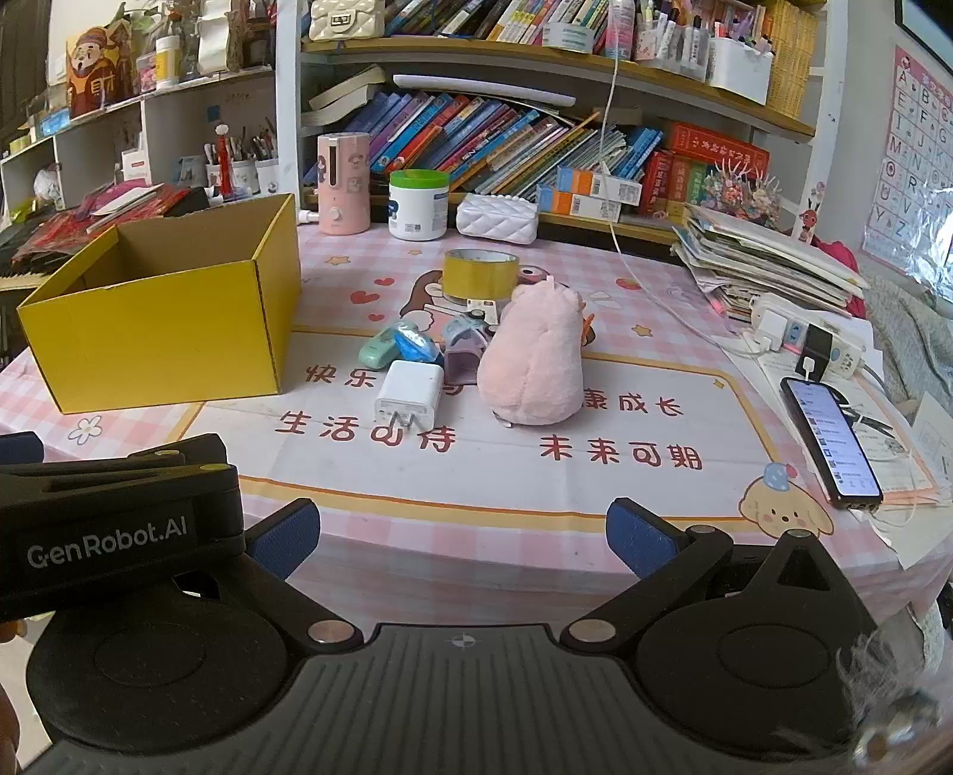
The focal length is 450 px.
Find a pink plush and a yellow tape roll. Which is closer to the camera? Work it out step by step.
Pink plush: pixel (530, 367), depth: about 30.4 cm
Yellow tape roll: pixel (471, 273), depth: about 46.8 cm
Comparison: 30.4 < 46.8
Answer: pink plush
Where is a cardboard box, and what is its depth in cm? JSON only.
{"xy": [167, 310], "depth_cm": 28.0}
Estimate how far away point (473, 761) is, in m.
0.034
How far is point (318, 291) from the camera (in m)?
0.505
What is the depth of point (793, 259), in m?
0.475
